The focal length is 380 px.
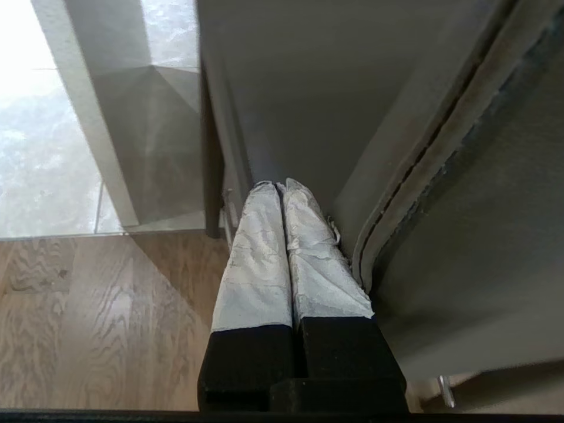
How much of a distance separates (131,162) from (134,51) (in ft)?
1.028

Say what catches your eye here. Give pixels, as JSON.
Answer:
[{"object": "grey backrest", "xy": [503, 235]}]

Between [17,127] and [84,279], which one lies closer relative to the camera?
[84,279]

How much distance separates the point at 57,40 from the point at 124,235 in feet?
1.573

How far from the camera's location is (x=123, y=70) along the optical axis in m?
0.768

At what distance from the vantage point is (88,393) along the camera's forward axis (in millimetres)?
671

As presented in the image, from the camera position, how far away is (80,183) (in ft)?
3.014

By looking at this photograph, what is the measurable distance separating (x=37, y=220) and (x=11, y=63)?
63.0cm

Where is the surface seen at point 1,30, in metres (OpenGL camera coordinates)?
(-0.958, 0.618, -1.211)

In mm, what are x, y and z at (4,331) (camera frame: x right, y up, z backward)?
(-554, -240, -704)

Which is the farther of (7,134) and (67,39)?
(7,134)

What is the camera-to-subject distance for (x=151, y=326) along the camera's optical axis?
0.755m

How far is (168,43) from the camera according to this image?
4.207ft

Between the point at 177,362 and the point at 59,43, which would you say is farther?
the point at 177,362

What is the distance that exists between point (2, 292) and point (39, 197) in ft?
0.802

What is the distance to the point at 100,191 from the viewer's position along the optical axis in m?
0.913

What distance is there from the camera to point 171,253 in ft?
2.807

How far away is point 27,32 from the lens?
4.014ft
